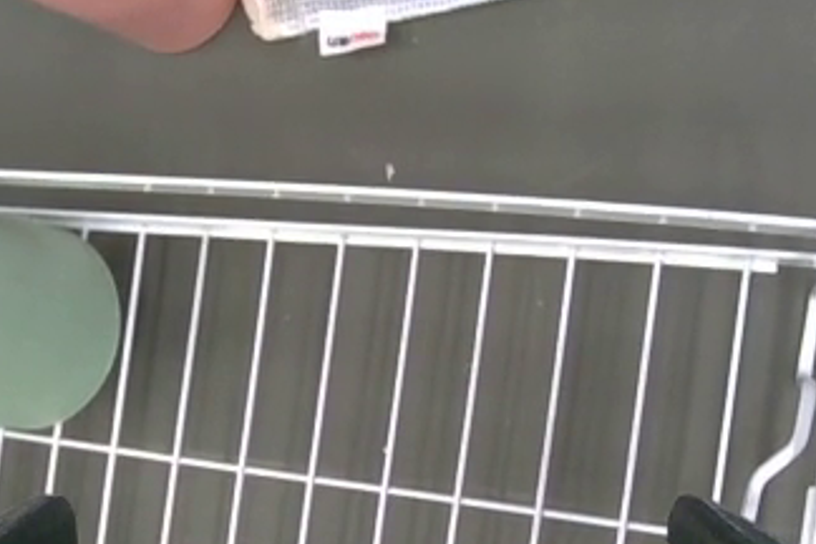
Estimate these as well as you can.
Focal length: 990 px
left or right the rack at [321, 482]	Left
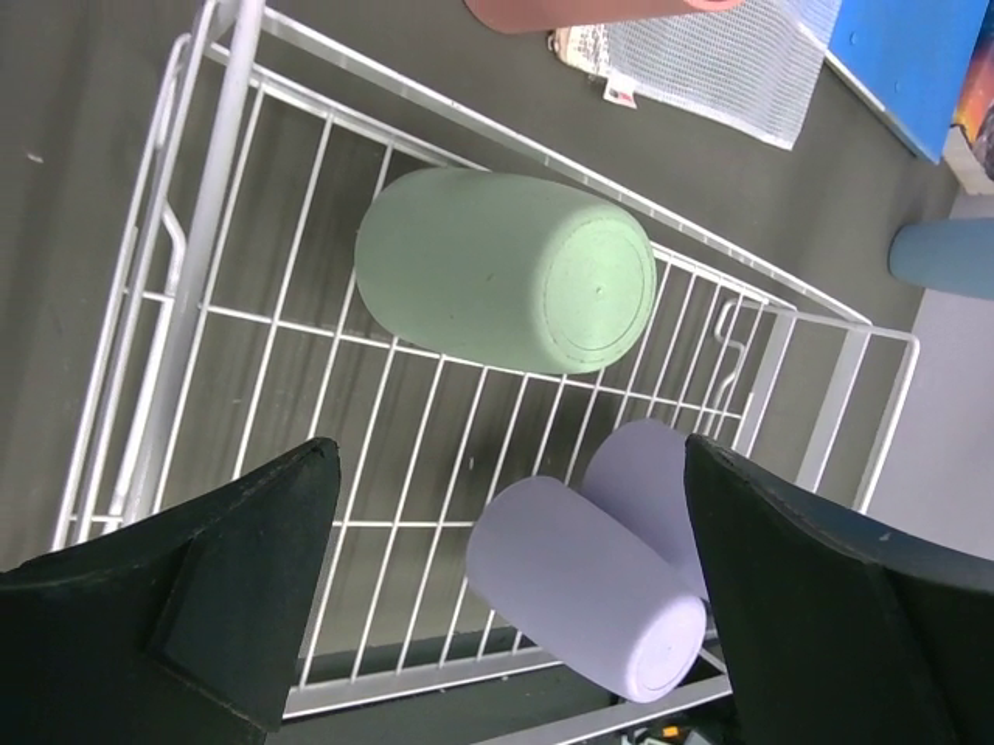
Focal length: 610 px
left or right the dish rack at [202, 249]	Left
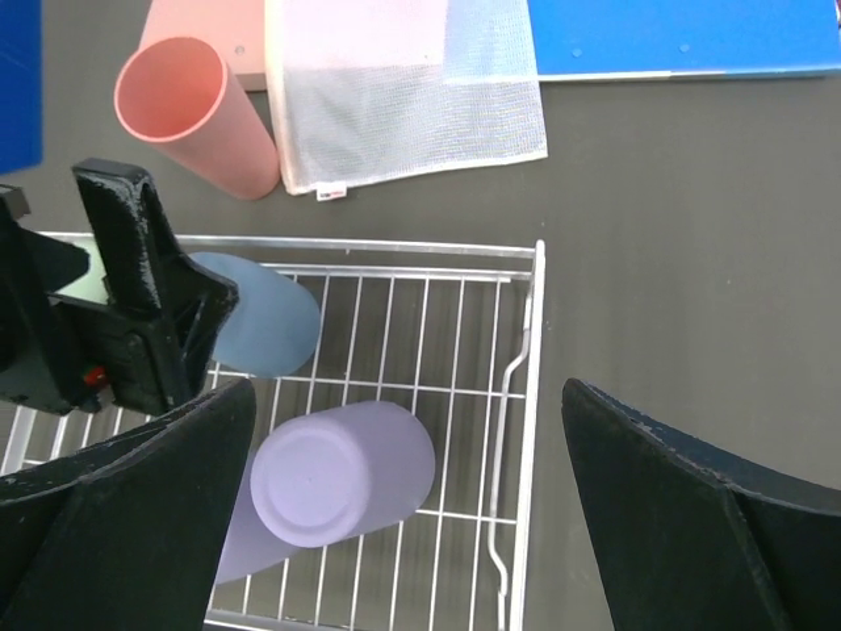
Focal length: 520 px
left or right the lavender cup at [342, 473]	Left
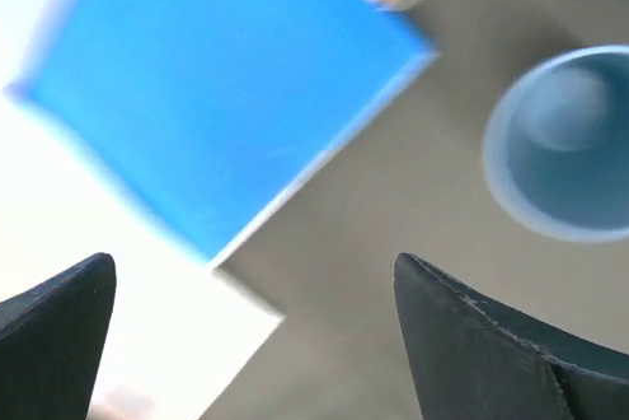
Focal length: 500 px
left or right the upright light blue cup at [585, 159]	Right
